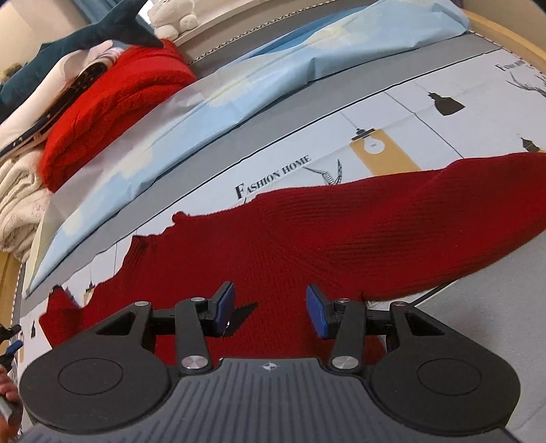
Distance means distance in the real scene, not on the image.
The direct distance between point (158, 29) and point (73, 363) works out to 49.4 inches.
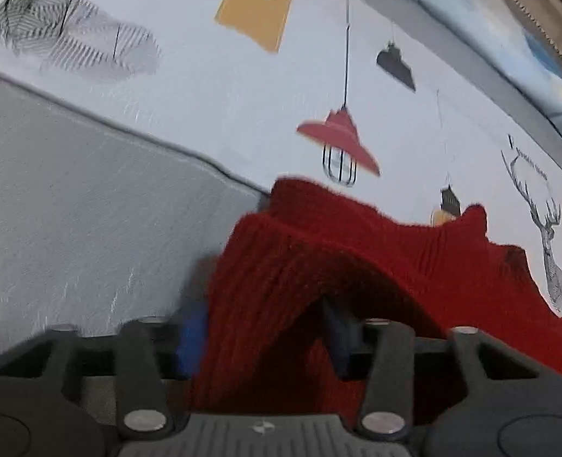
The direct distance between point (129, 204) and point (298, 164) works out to 4.7 inches.
